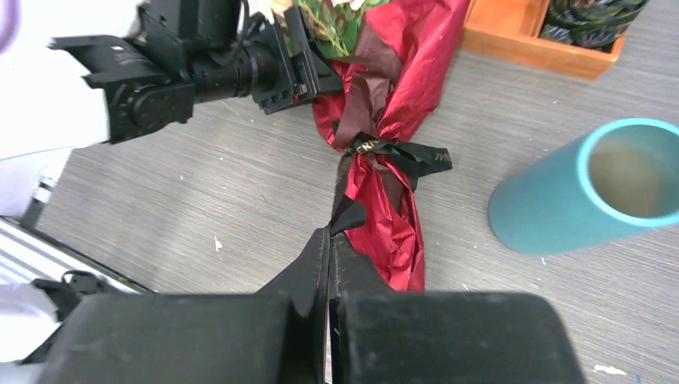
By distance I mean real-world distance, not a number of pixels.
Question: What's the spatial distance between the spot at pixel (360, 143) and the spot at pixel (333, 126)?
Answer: 6.7cm.

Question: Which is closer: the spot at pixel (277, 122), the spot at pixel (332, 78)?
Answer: The spot at pixel (332, 78).

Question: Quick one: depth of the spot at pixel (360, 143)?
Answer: 38.6cm.

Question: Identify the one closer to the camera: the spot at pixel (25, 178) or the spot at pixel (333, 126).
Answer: The spot at pixel (333, 126).

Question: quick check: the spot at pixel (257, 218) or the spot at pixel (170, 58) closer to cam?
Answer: The spot at pixel (170, 58).

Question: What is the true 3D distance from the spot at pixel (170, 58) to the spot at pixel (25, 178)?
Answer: 51.8cm.

